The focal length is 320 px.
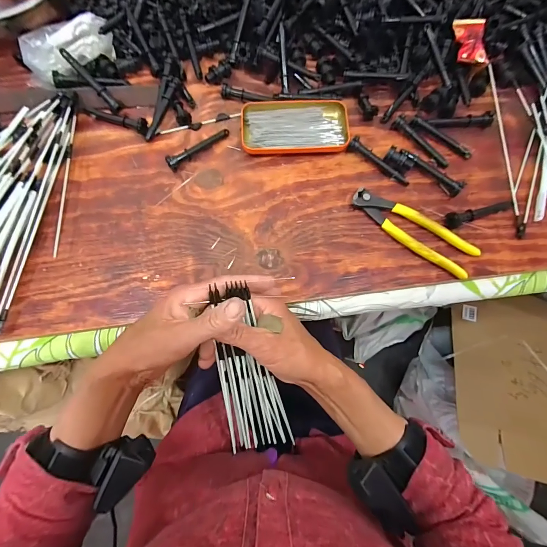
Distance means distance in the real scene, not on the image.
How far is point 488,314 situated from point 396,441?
676 mm

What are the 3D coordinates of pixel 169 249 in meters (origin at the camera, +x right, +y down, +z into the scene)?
(-0.131, -0.031, 0.398)

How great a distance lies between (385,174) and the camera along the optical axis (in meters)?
0.435

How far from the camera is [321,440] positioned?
1.544ft

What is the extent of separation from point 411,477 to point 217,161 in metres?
0.429

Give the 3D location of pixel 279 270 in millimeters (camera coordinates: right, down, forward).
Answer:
(7, -4, 392)

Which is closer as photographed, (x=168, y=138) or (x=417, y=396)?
(x=168, y=138)

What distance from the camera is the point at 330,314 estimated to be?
40.1 centimetres

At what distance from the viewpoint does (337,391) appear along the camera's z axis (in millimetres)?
304

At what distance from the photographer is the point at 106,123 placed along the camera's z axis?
453 millimetres

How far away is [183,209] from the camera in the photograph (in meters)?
0.412

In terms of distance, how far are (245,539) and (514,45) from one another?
0.708m

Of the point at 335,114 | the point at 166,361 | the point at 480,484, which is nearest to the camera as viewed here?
the point at 166,361

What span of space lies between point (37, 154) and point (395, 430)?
20.69 inches

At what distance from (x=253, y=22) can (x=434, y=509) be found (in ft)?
2.092

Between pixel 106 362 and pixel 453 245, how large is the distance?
16.09 inches

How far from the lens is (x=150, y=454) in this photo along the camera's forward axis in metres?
0.299

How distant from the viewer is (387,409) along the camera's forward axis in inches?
12.68

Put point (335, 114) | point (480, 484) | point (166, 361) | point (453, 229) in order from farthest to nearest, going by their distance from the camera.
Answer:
point (480, 484)
point (335, 114)
point (453, 229)
point (166, 361)

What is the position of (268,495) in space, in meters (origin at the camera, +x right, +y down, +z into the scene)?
(-0.004, 0.188, 0.269)

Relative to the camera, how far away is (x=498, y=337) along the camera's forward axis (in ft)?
2.635

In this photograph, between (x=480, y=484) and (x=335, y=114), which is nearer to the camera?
(x=335, y=114)
